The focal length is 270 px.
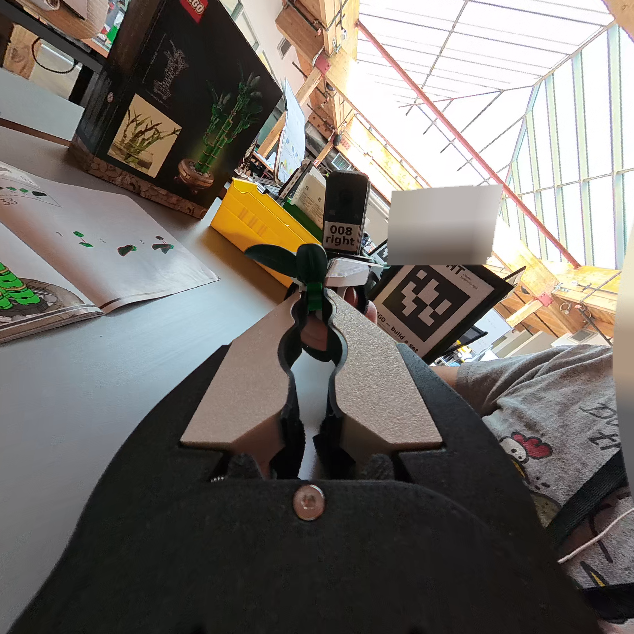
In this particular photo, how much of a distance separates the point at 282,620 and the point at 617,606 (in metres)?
0.280

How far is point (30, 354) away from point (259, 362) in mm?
166

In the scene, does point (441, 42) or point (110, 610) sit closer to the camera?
point (110, 610)

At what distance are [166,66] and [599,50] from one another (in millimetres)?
7080

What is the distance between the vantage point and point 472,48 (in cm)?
484.1

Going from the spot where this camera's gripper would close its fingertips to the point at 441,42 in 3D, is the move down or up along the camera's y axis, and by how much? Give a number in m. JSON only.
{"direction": "up", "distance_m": 5.039}

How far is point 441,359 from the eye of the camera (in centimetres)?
402.6

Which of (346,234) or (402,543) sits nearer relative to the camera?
(402,543)

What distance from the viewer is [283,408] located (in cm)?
7.2

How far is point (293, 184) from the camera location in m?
1.152

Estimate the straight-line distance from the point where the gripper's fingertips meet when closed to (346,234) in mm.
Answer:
163

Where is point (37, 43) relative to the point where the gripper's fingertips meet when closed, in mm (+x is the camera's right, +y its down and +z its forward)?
(-2082, -2019, 1827)

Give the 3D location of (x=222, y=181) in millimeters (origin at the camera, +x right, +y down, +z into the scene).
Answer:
(-172, -249, 487)

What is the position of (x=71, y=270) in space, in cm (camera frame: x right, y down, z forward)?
(-20.1, -3.8, 21.8)

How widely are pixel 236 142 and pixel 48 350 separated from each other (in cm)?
42.6

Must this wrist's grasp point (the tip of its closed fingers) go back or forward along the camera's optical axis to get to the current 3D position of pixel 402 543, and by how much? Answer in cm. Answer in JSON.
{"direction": "back", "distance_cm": 10.8}

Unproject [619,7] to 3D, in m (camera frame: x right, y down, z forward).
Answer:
(1.829, -1.869, 1.605)

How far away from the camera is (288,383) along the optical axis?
0.080 meters

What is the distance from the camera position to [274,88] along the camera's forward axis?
42.8cm

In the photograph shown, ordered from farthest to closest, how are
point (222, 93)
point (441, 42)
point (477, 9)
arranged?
point (441, 42), point (477, 9), point (222, 93)

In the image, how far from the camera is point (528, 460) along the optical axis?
271mm

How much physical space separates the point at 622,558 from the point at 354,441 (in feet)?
0.924

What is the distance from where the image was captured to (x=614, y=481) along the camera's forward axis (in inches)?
8.58

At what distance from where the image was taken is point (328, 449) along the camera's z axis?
10.76 inches

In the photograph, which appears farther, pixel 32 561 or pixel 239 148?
pixel 239 148

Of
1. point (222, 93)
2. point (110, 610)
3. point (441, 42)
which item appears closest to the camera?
point (110, 610)

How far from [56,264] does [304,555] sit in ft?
0.923
